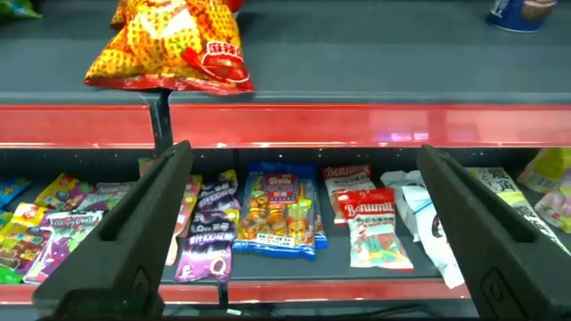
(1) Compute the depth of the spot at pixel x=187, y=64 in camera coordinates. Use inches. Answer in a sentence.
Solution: The range from the camera to the spot at pixel x=187, y=64 is 9.7 inches.
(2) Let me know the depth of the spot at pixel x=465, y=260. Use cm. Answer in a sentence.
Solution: Measured from the camera, the spot at pixel x=465, y=260 is 9.3 centimetres away.
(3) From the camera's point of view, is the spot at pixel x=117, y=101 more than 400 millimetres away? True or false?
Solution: false
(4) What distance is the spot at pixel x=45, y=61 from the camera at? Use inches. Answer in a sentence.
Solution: Relative to the camera, the spot at pixel x=45, y=61 sits at a depth of 12.1 inches.
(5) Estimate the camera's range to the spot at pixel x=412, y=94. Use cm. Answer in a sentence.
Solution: Relative to the camera, the spot at pixel x=412, y=94 sits at a depth of 26.2 centimetres.
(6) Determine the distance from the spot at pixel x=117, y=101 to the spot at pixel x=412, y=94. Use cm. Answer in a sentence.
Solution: The estimated distance from the spot at pixel x=412, y=94 to the spot at pixel x=117, y=101 is 26.3 centimetres.
